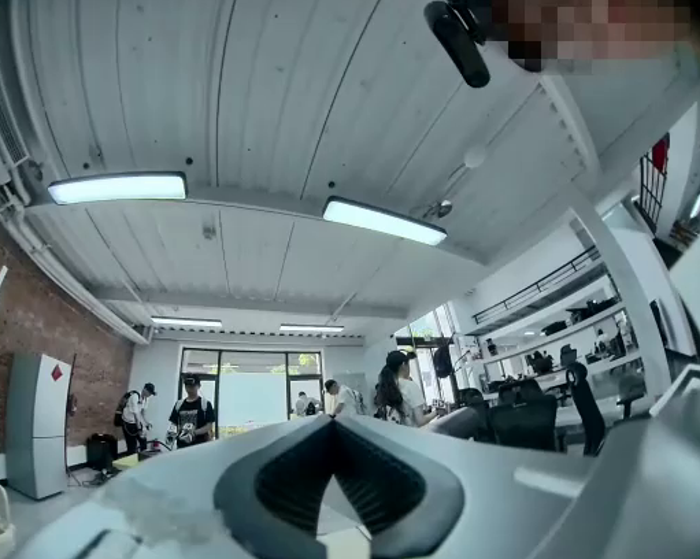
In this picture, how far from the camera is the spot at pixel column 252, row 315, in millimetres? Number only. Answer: 3310
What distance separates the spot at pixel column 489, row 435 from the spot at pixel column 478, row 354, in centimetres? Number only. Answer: 121.0
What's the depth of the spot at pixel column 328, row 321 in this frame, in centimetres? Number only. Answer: 375.4
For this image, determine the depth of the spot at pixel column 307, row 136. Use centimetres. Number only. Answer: 121.9
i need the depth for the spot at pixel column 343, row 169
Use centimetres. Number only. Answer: 146.4
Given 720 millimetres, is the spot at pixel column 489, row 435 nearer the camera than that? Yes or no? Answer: no
